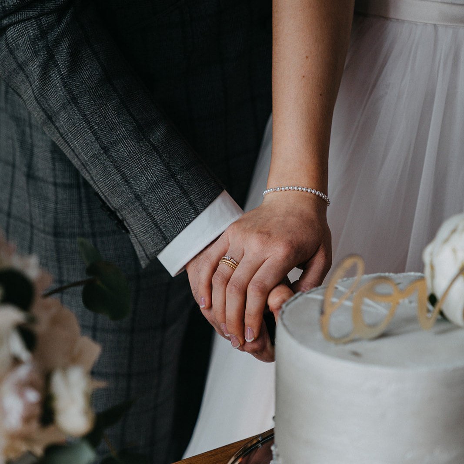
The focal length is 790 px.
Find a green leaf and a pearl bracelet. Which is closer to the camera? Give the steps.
Green leaf: pixel (107, 291), depth ≈ 53.0 cm
Pearl bracelet: pixel (299, 189), depth ≈ 81.6 cm
Comparison: 53.0 < 81.6
Answer: green leaf
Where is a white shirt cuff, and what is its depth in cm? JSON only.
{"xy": [200, 233], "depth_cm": 88.9}
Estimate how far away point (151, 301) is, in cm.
116.1
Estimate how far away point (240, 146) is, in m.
1.137
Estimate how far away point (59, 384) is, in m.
0.463
